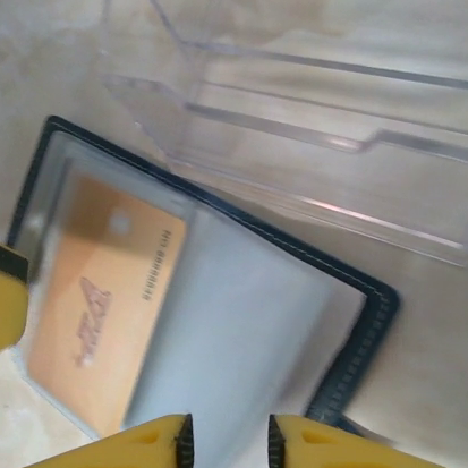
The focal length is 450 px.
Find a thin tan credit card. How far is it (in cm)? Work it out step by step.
Pixel: (119, 246)
Opposite edges: (63, 403), (133, 196)
Span in pixels = sqrt((133 - 63)^2 + (403 - 196)^2) = 219 px
Real span ≈ 8.5 cm
Distance = focal length * real span / span in pixels = 450 * 8.5 / 219 = 17.5 cm
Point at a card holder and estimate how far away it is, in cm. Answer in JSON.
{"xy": [267, 325], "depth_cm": 14.5}
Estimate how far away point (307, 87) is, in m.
0.14
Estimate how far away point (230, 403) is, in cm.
15.1
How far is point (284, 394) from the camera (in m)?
0.14
